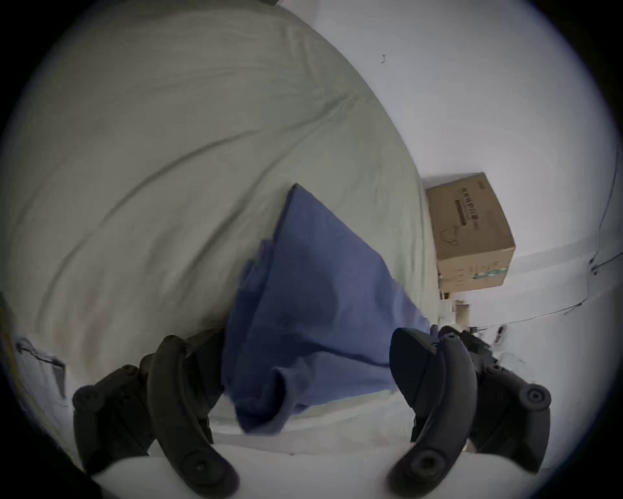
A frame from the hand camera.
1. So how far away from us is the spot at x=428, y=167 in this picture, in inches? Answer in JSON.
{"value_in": 39.1}
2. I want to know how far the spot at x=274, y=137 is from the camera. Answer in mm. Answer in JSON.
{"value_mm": 129}
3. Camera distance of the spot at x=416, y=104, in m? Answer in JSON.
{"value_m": 0.678}
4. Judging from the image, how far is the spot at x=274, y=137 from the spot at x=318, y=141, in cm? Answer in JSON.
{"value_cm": 6.3}
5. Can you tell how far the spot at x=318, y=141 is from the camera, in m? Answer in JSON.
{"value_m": 0.174}
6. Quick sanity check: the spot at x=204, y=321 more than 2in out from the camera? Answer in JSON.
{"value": true}
